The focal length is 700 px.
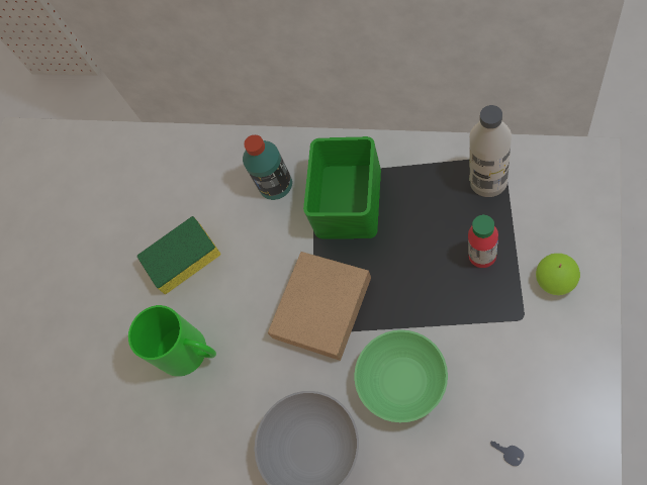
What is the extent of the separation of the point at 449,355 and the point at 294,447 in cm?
25.9

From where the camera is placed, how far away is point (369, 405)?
97.3 cm

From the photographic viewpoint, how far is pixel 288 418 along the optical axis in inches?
39.70

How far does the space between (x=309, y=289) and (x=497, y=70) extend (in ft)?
2.315

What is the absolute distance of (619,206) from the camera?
41.55 inches

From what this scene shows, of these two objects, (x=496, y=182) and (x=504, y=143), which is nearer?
(x=504, y=143)

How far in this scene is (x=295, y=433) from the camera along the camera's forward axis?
1.008 meters

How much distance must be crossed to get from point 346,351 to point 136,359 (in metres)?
0.334

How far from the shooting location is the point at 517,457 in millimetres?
938

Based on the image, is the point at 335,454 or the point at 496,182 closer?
the point at 335,454

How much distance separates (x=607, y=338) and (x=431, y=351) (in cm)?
24.8

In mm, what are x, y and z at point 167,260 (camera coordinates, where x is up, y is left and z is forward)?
(-29, 251, 1130)

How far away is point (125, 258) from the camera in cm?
118.8

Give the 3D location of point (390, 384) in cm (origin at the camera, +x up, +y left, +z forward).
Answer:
(-20.5, -9.7, 101.0)

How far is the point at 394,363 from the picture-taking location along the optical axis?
1021 millimetres

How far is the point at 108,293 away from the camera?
3.828 feet

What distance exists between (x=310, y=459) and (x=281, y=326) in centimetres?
19.5

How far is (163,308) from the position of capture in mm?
1027

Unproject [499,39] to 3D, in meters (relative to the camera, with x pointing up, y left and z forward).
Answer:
(0.401, -0.349, 1.377)

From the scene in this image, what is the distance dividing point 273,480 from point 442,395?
259mm
